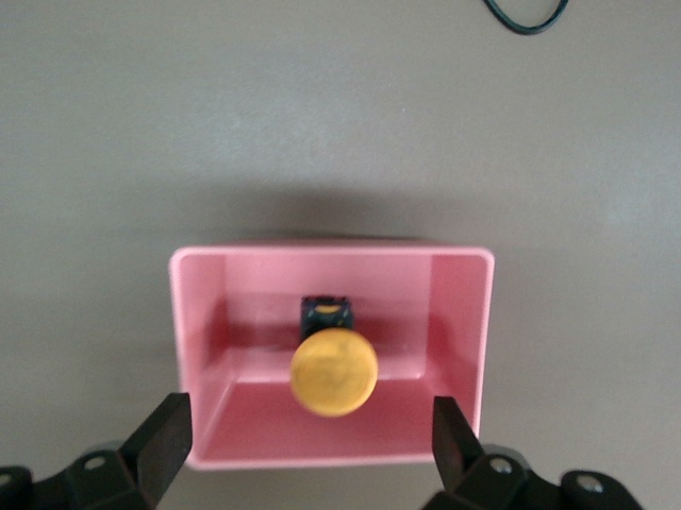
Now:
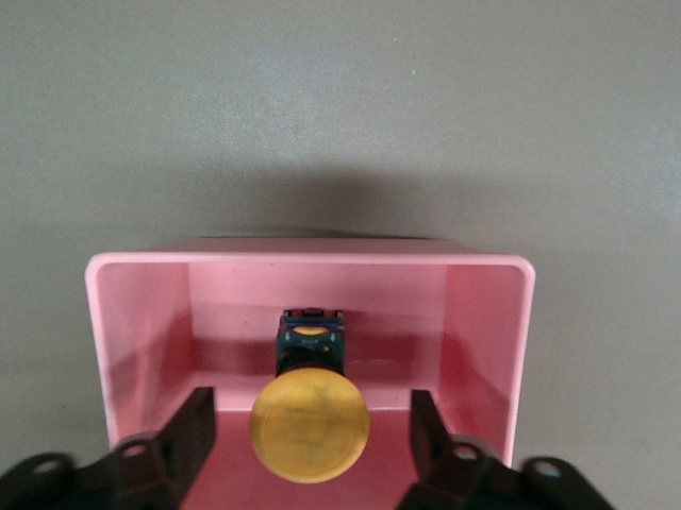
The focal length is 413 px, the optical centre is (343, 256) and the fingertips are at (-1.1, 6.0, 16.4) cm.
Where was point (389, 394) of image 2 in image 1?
[386, 365]
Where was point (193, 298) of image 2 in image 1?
[228, 287]
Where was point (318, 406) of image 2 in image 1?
[341, 356]
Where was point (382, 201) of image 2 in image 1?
[379, 209]
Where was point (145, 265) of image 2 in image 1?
[208, 256]
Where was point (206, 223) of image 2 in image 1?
[240, 227]
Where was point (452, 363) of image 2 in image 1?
[436, 338]
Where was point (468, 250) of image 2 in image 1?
[447, 244]
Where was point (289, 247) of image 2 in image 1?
[309, 243]
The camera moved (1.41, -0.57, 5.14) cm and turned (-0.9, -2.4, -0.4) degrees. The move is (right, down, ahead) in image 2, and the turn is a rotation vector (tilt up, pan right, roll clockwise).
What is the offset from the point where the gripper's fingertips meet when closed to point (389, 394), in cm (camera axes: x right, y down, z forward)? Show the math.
Same point in image 1: (386, 365)
Lens distortion: small
With the camera's turn undone = (386, 365) rotated by (0.9, 2.4, 0.4) degrees = (403, 359)
Parallax in y = 359 - 394 = -35 px
Pixels from centre = 359 - 256 = 103 px
Depth = (focal length × move down - pixels from centre × move ahead) / parallax = (413 × (-0.57) - 103 × 5.14) / (-35) = (-235.41 - 529.42) / (-35) = -764.83 / (-35) = 21.9 cm
Right of the camera = (x - centre x) × depth / focal length = (389 - 343) × 21.9 / 413 = 2.4 cm
Down from the camera = (y - centre y) × depth / focal length = (394 - 256) × 21.9 / 413 = 7.3 cm
From the fingertips = (right, down, depth) - fingertips = (2.4, 7.3, 21.9) - (-1.1, 6.0, 16.4) = (3.5, 1.3, 5.5) cm
Between the fingers? no
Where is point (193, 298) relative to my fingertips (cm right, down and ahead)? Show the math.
Same point in image 1: (228, 287)
Lens distortion: small
With the camera's turn undone = (228, 287) rotated by (0.9, 2.4, 0.4) degrees = (246, 279)
Parallax in x = 246 - 193 = 53 px
Pixels from centre = 246 - 343 = -97 px
Depth = (focal length × move right - pixels from centre × move ahead) / parallax = (413 × 1.41 - (-97) × 5.14) / 53 = (582.33 - (-498.58)) / 53 = 1080.91 / 53 = 20.4 cm
Right of the camera = (x - centre x) × depth / focal length = (193 - 343) × 20.4 / 413 = -7.4 cm
Down from the camera = (y - centre y) × depth / focal length = (298 - 256) × 20.4 / 413 = 2.1 cm
From the fingertips = (right, down, depth) - fingertips = (-7.4, 2.1, 20.4) - (-1.1, 6.0, 16.4) = (-6.3, -3.9, 4.0) cm
Between the fingers? no
